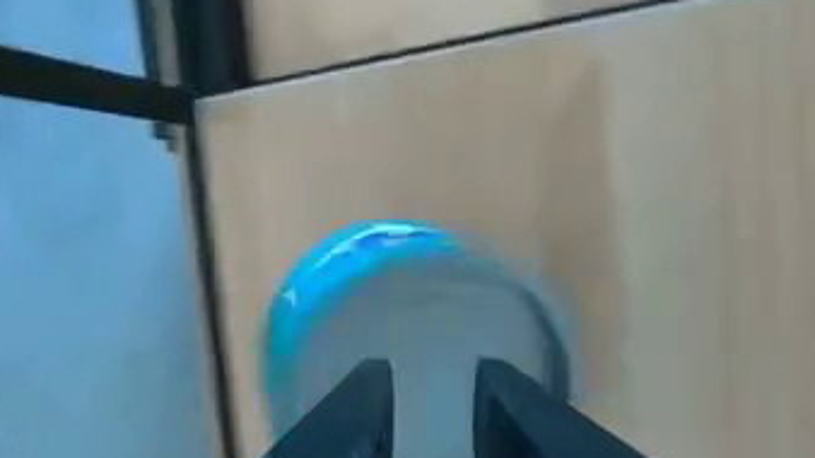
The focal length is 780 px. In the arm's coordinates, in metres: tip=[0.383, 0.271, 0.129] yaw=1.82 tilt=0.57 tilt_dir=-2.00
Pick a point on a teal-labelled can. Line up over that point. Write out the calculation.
Teal-labelled can: pixel (389, 319)
Spot straight below the gripper: (563, 334)
Offset right in the image ≈ -0.028 m
Offset up in the image ≈ 0.006 m
Image right, in the arm's axes = (cos(yaw), sin(yaw)) = (cos(1.82), sin(1.82)) = (-0.247, 0.969)
Image up, in the arm's axes = (-sin(yaw), cos(yaw)) = (-0.969, -0.247)
Move = offset right × image right + offset up × image up = -0.028 × (-0.247, 0.969) + 0.006 × (-0.969, -0.247) = (0.001, -0.029) m
Target = tip + move = (0.383, 0.271) + (0.001, -0.029) = (0.384, 0.242) m
Length of the move = √(0.001² + (-0.029)²) = 0.029 m
Lined up before moving (within 0.02 m)? 0.029 ≥ 0.02, so no
